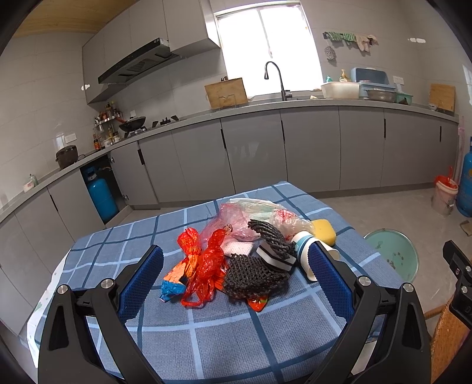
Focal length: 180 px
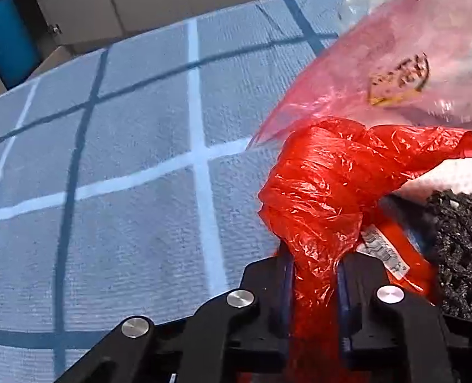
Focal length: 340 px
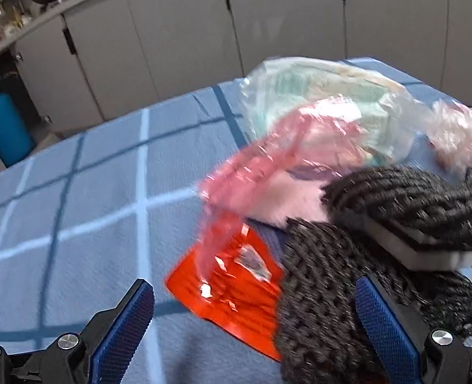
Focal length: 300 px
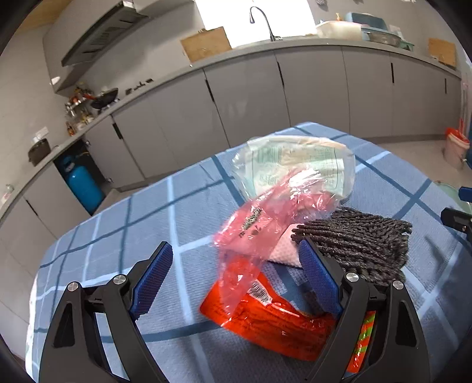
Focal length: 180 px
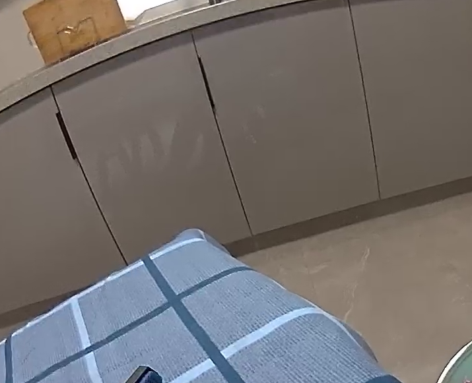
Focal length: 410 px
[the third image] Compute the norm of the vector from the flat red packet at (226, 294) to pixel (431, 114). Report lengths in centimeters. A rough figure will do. ~21 centimetres
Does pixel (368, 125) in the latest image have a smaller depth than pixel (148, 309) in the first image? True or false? false
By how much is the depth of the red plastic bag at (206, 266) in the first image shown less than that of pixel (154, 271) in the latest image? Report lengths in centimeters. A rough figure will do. 15 centimetres
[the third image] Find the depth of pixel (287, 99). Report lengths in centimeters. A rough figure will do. ~25 centimetres
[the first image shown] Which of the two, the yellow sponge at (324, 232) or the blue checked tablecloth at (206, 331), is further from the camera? the yellow sponge
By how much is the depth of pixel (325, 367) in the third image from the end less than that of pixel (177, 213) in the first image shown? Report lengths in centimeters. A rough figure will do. 49 centimetres
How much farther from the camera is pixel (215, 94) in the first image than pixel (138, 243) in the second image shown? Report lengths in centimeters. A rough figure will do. 129 centimetres
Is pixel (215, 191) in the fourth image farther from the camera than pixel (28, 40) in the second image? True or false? false
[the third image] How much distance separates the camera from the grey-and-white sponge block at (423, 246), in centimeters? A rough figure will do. ~11 centimetres
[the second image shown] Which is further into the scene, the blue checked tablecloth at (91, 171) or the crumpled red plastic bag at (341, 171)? the blue checked tablecloth
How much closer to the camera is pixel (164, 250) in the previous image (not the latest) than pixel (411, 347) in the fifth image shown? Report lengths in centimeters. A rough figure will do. 71 centimetres
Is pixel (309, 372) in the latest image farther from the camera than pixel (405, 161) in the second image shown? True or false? true
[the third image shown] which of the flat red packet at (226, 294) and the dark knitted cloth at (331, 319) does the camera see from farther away the flat red packet
